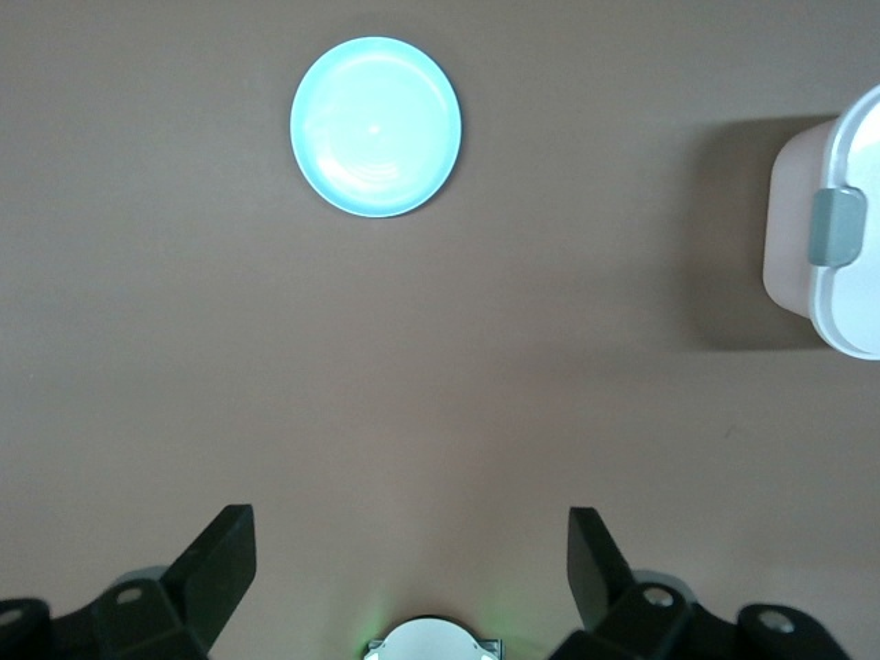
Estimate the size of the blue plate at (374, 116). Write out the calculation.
Actual span: about 18.6 cm
Opposite edges: (313, 64), (437, 189)
Apparent span = sqrt((437 - 313)^2 + (189 - 64)^2) = 176 px
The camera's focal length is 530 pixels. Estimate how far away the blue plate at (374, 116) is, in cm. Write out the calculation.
Depth = focal length * actual span / apparent span = 530 * 18.6 / 176 = 56.0 cm
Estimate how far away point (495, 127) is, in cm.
58.6
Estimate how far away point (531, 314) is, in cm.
63.0
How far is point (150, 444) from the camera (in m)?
0.69
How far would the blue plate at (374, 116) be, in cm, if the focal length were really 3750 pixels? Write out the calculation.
Depth = focal length * actual span / apparent span = 3750 * 18.6 / 176 = 396.3 cm
